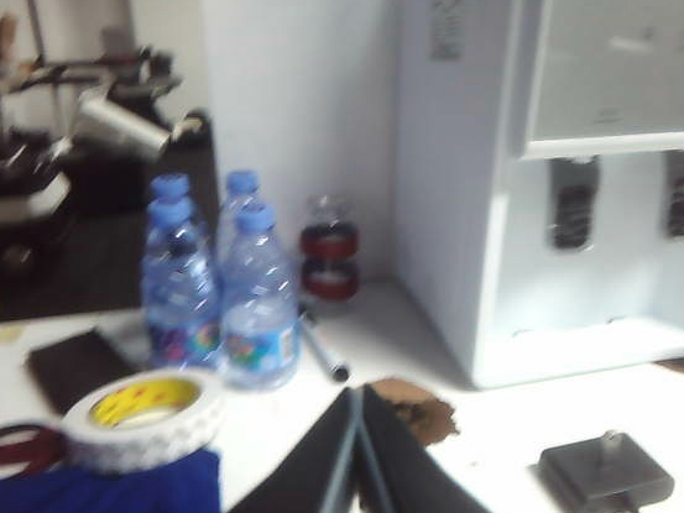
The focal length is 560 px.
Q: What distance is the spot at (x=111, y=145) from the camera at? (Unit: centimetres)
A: ~358.4 cm
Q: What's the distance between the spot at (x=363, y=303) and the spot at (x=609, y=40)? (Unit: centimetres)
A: ~37.4 cm
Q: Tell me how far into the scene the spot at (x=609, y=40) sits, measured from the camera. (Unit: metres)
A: ~0.372 m
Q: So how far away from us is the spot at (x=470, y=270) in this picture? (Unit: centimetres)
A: ~47.1 cm
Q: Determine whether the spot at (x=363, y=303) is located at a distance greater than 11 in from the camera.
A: Yes
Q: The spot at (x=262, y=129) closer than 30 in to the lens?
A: Yes
